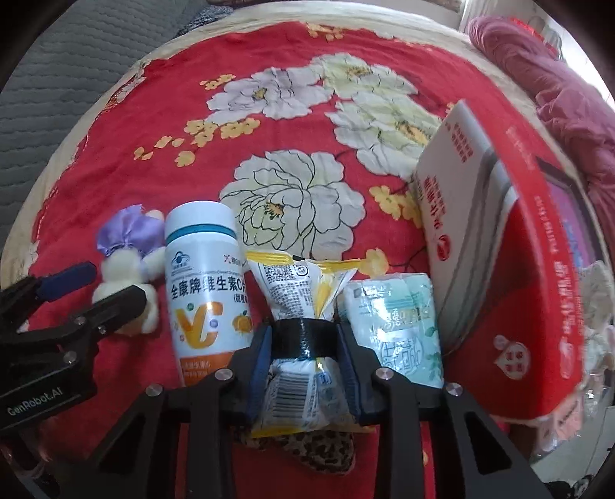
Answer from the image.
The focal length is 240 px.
Hey, which is nearer the camera, the surface at (339, 402) or the surface at (375, 327)? Answer: The surface at (339, 402).
Let me check the distance from the banded snack packet near (304, 318) to the surface at (227, 420). Give it in metres. Answer: Around 0.059 m.
Check whether the distance from the camera to the surface at (466, 280) is below 0.2 m. Answer yes or no. Answer: Yes.
Find the distance between the surface at (339, 402) and the surface at (343, 460). Give it in metres. Answer: Around 0.039 m.
